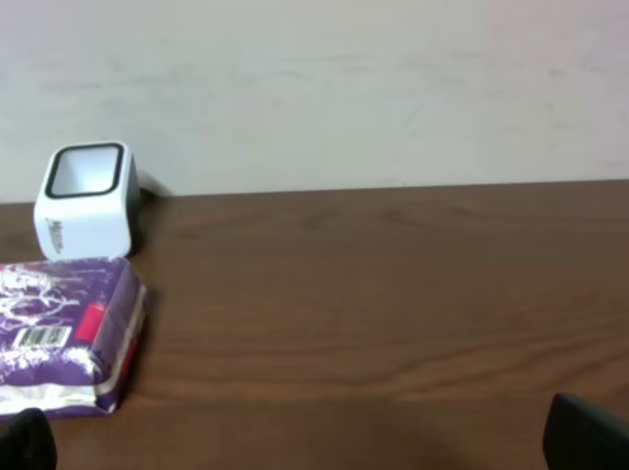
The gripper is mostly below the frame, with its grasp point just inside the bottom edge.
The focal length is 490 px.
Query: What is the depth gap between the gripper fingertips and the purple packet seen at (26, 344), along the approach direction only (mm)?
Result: 178
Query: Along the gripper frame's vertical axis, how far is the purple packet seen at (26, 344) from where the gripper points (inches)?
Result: down: 3.7
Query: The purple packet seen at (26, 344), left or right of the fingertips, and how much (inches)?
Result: left: 6.3
